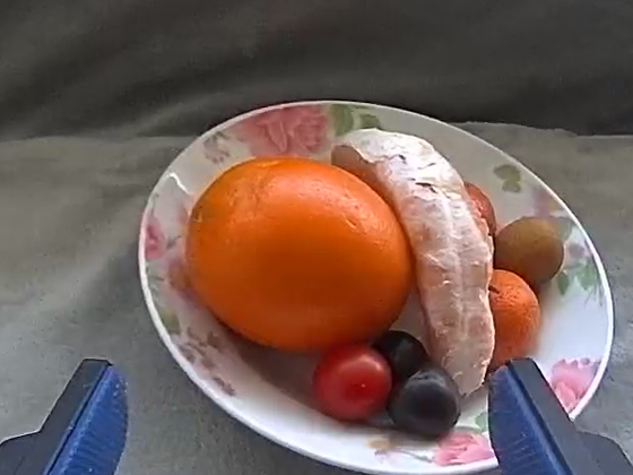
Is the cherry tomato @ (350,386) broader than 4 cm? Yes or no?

no

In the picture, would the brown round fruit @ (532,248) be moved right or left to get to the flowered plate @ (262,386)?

left

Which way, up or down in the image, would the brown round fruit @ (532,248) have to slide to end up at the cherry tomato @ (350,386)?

down

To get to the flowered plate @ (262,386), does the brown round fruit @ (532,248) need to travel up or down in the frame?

down

